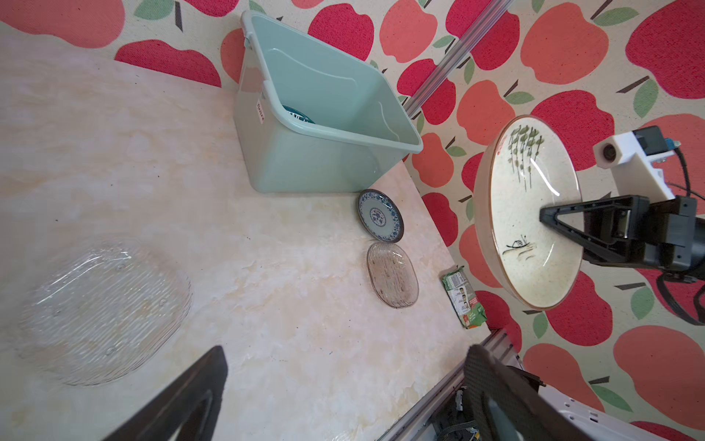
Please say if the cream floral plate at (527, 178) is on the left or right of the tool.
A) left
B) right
B
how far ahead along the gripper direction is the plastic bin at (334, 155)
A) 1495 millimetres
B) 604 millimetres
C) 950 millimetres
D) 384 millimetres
D
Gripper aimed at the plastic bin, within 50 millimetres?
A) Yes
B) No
A
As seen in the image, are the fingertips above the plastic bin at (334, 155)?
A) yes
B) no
B
